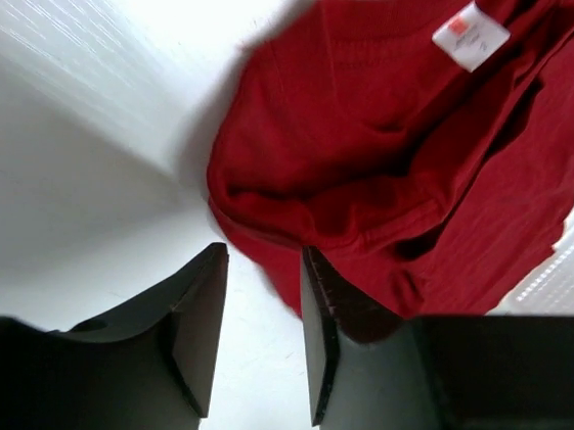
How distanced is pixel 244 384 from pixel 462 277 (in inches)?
10.90

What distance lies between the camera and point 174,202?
158mm

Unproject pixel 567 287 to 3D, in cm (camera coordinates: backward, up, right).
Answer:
(-63.3, -11.3, 43.7)

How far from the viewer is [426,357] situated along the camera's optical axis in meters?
0.037

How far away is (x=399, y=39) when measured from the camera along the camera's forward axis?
16.1 centimetres

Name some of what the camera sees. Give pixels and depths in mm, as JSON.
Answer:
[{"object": "white label", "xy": [472, 35], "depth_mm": 173}]

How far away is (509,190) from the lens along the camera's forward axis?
1.164ft

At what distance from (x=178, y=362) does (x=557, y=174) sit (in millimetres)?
423

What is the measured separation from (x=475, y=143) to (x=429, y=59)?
0.049 meters

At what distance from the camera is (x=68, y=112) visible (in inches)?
4.52

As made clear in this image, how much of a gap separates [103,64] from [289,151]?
0.080m

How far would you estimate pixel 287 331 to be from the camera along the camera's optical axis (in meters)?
0.288

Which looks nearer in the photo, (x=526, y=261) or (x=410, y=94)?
(x=410, y=94)

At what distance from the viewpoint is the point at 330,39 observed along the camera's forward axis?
0.146 metres

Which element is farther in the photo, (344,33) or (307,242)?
(307,242)

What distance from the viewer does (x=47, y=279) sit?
0.481ft

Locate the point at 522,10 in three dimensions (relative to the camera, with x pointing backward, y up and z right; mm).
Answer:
(-204, 105, 120)
